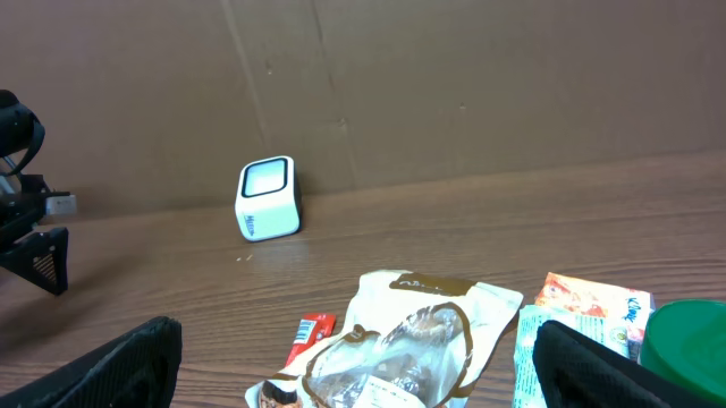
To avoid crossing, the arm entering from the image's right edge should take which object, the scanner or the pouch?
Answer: the pouch
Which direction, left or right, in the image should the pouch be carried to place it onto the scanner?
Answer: left
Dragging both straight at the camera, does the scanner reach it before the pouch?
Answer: no
